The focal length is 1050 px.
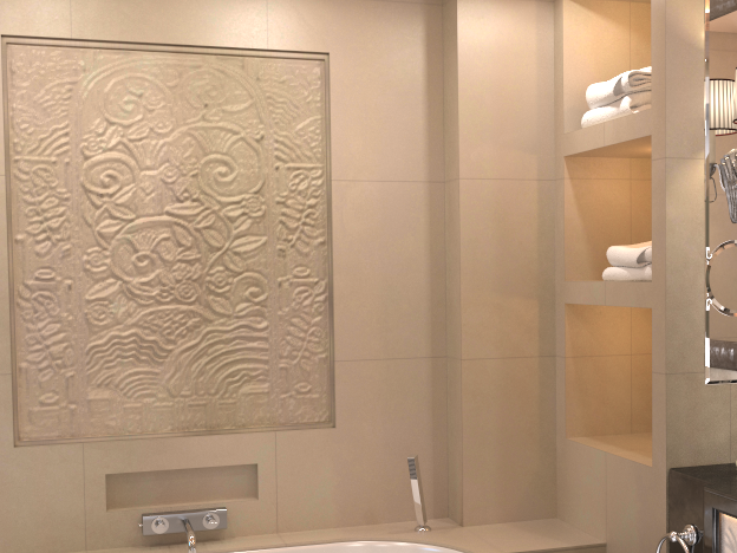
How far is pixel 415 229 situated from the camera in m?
3.81

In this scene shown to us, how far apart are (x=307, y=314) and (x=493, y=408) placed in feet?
2.44

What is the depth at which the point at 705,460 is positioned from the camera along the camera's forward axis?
3.10 metres

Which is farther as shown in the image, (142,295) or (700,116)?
(142,295)

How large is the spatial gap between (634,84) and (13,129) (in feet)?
6.57

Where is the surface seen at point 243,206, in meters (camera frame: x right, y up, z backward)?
(-0.43, 0.24, -3.67)

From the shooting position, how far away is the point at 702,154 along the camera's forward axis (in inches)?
122

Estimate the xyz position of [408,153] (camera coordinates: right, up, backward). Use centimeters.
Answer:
(14, 45, -381)

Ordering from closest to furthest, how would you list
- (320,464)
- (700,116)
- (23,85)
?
(700,116) → (23,85) → (320,464)

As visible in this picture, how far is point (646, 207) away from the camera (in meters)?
3.81

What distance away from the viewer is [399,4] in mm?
3797

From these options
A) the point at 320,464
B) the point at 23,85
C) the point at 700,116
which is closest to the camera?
the point at 700,116

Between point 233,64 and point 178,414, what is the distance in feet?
3.98

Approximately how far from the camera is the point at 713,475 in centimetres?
293

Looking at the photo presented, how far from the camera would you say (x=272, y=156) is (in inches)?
146

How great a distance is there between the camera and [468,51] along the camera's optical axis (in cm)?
371

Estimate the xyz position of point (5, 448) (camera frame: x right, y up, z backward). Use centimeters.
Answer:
(-117, -56, -345)

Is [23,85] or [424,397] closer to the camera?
[23,85]

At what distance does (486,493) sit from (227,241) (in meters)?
1.28

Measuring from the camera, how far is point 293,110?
3721 millimetres

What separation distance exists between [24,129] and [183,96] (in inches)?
20.6

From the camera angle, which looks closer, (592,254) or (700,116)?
(700,116)

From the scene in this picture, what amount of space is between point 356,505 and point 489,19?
70.7 inches
